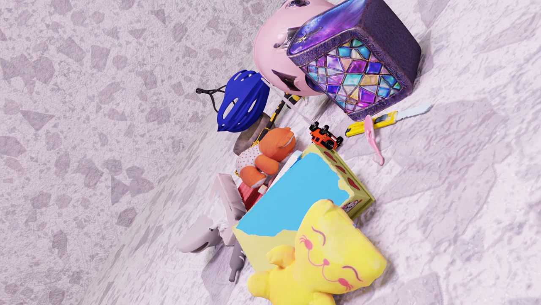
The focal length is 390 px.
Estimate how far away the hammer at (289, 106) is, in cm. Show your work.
Edge pixels: (235, 174), (309, 119)
True span across the view ≈ 26.9 cm
Span in the image = √((309 - 235)² + (174 - 119)²) = 92 px
Depth = focal length × true span / span in the image = 390 × 26.9 / 92 = 114.0 cm
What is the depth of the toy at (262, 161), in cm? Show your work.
Edge pixels: (239, 177), (294, 135)
True span across the view ≈ 17.6 cm
Span in the image = √((294 - 239)² + (177 - 135)²) = 69 px
Depth = focal length × true span / span in the image = 390 × 17.6 / 69 = 99.5 cm
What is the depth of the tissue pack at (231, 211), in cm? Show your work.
Edge pixels: (218, 173), (232, 245)
True span across the view ≈ 18.4 cm
Span in the image = √((232 - 218)² + (245 - 173)²) = 73 px
Depth = focal length × true span / span in the image = 390 × 18.4 / 73 = 98.3 cm
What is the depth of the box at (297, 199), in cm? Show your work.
Edge pixels: (244, 254), (350, 168)
True span across the view ≈ 22.7 cm
Span in the image = √((350 - 244)² + (254 - 168)²) = 136 px
Depth = focal length × true span / span in the image = 390 × 22.7 / 136 = 65.1 cm
